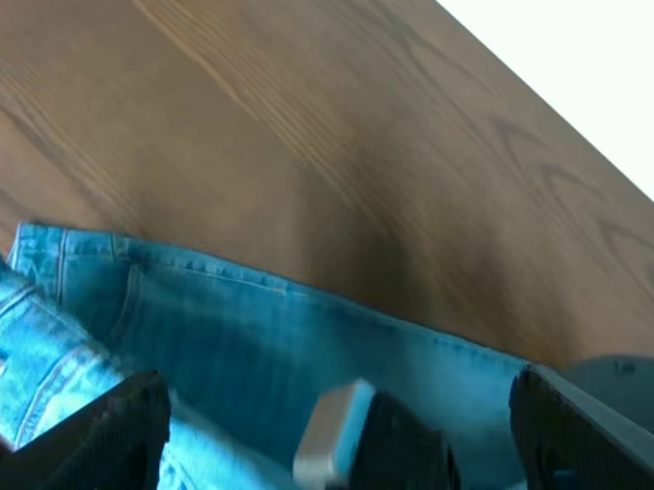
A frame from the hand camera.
The lateral shift required before the jaws line up with the jeans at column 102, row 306 is 22.0 cm left.
Depth-wise, along the approach, the jeans lie in front of the fingers by 29.2 cm.
